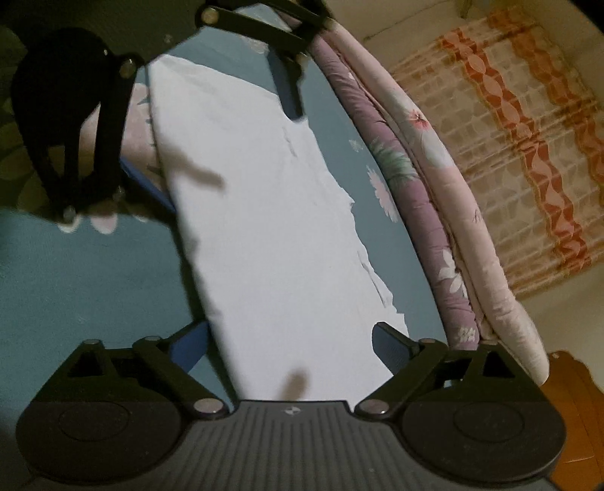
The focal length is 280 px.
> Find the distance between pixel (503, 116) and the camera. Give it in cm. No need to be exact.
161
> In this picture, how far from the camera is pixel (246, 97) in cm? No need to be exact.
30
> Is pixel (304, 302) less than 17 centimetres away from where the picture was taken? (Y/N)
N
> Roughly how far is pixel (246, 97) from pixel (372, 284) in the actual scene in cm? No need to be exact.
29
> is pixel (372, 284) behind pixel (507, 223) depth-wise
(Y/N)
N
